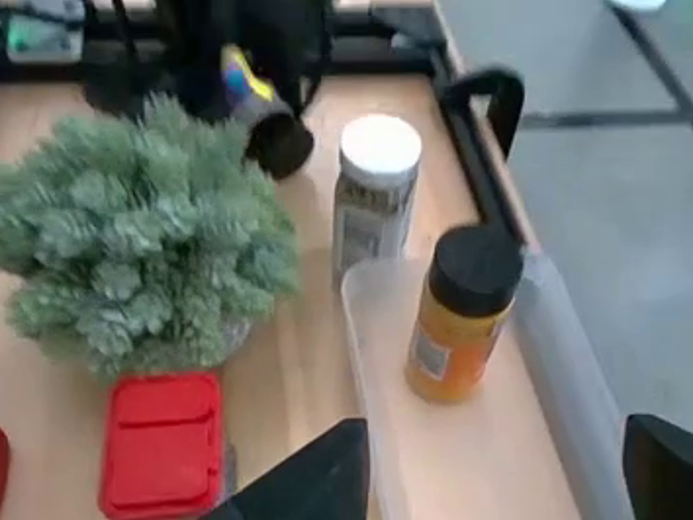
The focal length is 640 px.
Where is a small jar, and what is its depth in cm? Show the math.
Location: (476, 264)
Opposite edges: (421, 301), (501, 325)
Size in pixels = sqrt((501 - 421)^2 + (325 - 301)^2) = 84 px
Physical size: about 4.3 cm
Distance from the camera = focal length * physical size / size in pixels = 640 * 4.3 / 84 = 32.8 cm
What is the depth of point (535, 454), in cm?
37.6
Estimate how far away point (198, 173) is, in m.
0.300
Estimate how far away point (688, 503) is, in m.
0.083
